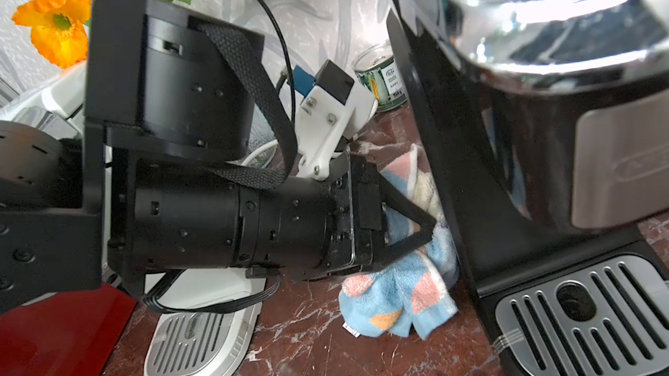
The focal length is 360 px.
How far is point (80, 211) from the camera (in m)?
0.15
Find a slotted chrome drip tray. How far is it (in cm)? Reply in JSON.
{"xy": [593, 329], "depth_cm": 22.4}
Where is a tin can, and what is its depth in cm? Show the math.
Position in the image: (375, 67)
Opposite edges: (368, 48), (389, 109)
Span in the image = √((389 - 368)² + (109 - 48)²) = 65 px
Actual span ≈ 8.9 cm
Distance from the camera = focal length × actual span / span in the image = 360 × 8.9 / 65 = 49.3 cm
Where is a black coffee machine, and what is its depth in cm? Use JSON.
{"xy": [593, 34], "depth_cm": 6.8}
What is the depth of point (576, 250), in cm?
25.5
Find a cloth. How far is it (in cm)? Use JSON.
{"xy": [400, 298], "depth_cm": 25.6}
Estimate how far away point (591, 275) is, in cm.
24.4
